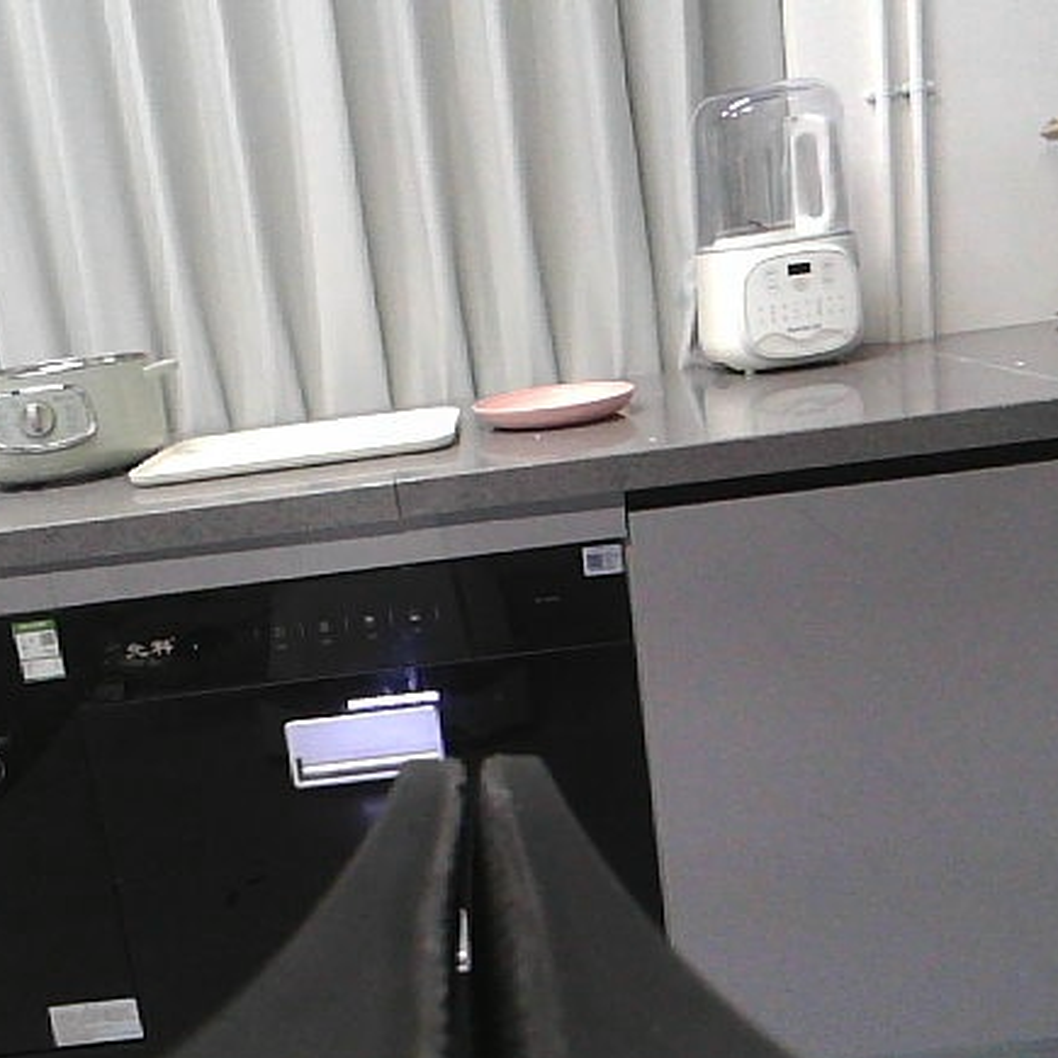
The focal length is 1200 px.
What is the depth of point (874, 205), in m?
1.741
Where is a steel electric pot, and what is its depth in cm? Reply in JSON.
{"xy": [62, 419], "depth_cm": 142.0}
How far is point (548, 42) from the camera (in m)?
1.721
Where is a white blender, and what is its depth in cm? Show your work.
Location: (779, 305)
Edge pixels: (766, 87), (782, 366)
Size in the image = √((782 - 766)² + (366 - 87)²) = 279 px
True size ≈ 36.7 cm
Distance = focal length × true size / size in the image = 1200 × 36.7 / 279 = 157.8 cm
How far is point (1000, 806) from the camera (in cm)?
129.4
